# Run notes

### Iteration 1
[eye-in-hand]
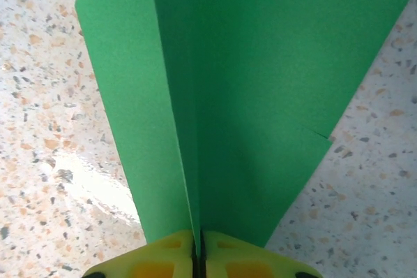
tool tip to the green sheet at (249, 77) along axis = 2 cm
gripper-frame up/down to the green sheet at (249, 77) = up by 5 cm

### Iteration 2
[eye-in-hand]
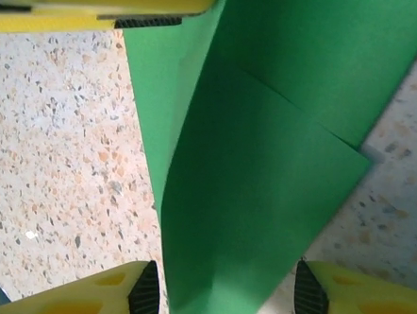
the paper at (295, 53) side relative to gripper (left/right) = right

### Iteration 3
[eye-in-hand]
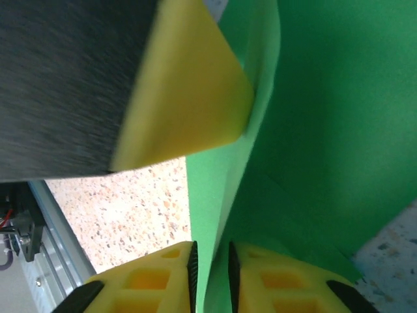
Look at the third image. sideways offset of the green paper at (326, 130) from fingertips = right by 4 cm
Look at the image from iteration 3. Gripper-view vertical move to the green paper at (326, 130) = up
